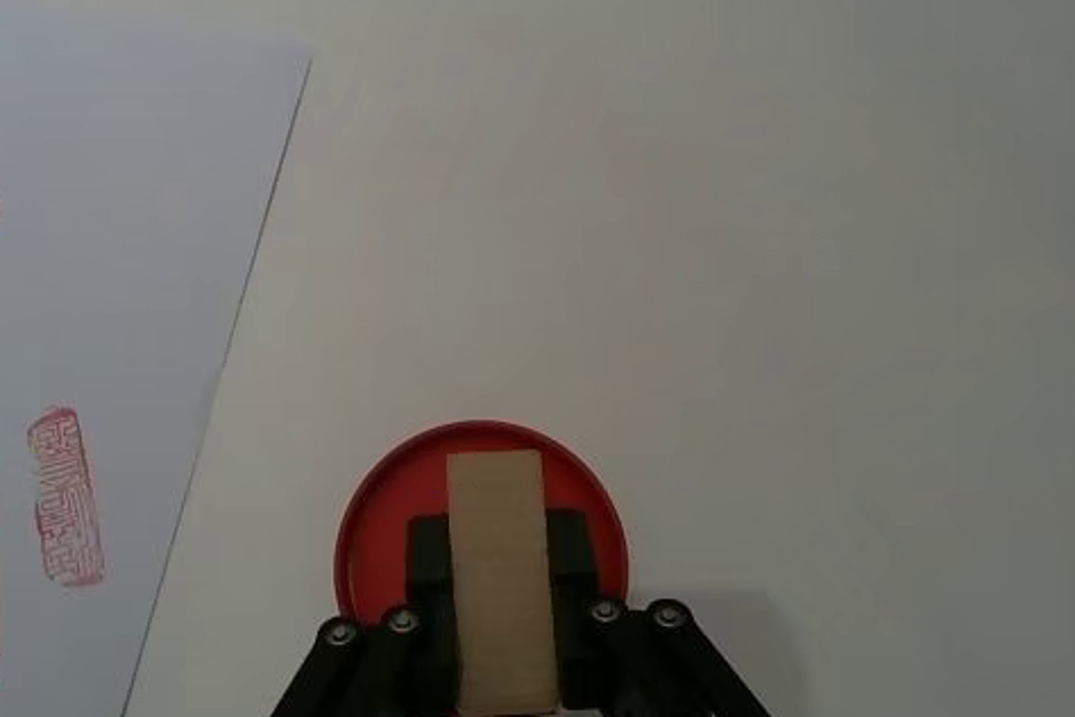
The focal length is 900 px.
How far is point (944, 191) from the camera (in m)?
0.248
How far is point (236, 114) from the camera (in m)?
0.251
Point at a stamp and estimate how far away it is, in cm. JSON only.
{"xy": [495, 586], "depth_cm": 15.8}
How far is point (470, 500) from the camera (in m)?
0.166
